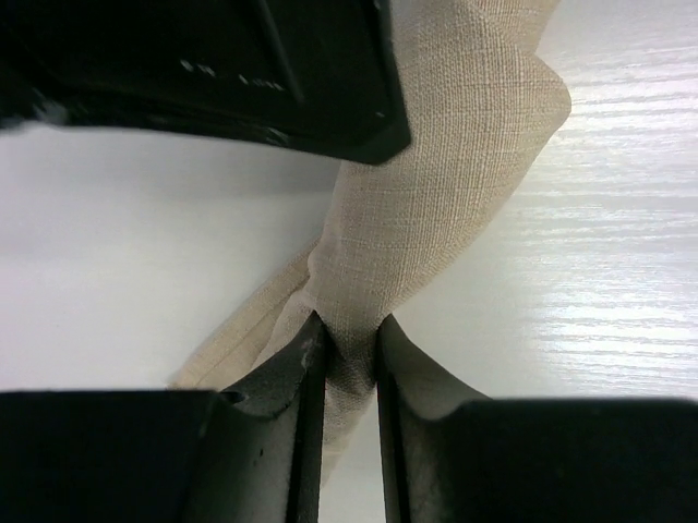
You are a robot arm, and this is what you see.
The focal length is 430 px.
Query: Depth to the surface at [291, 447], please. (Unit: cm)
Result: 8 centimeters
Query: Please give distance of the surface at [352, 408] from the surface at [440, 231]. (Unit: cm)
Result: 7 centimeters
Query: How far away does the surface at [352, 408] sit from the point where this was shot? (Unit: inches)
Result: 6 inches
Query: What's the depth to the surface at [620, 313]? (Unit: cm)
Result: 15 centimeters
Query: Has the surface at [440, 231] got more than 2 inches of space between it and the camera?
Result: Yes
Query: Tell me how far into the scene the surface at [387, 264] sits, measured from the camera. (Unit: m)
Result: 0.12 meters
